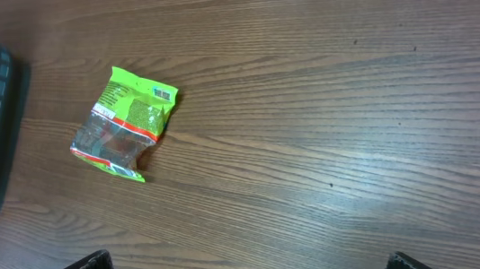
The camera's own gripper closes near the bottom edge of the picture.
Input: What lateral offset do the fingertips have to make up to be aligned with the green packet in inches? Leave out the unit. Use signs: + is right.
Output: -7.7
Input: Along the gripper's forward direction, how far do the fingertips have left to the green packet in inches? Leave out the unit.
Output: 13.8
